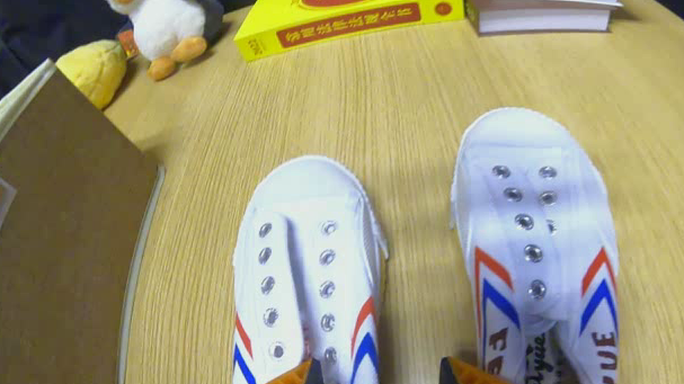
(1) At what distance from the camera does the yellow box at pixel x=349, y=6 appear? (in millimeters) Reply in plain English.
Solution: Seen from the camera, the yellow box at pixel x=349, y=6 lies at a depth of 382 millimeters.
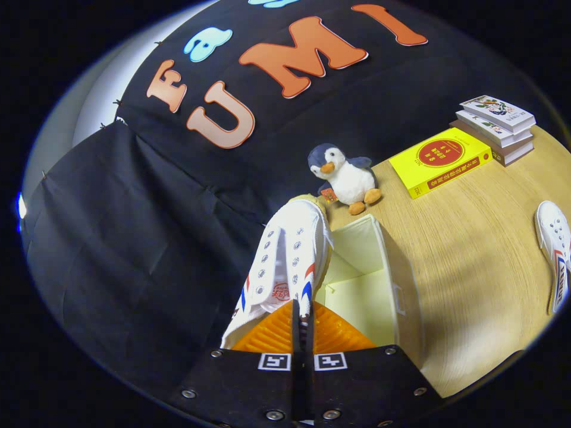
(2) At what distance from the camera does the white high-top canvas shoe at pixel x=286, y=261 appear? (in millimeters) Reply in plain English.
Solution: Seen from the camera, the white high-top canvas shoe at pixel x=286, y=261 lies at a depth of 166 millimeters.
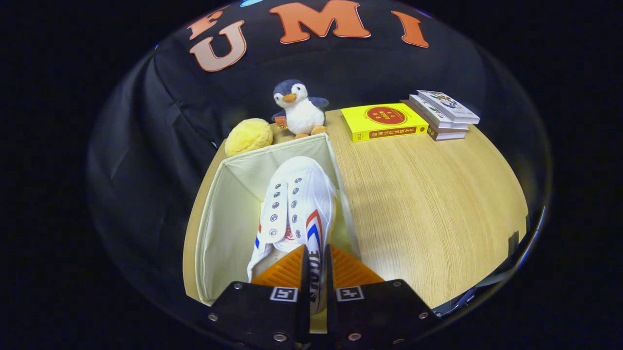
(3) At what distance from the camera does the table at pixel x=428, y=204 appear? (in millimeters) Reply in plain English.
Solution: Seen from the camera, the table at pixel x=428, y=204 lies at a depth of 286 millimeters.
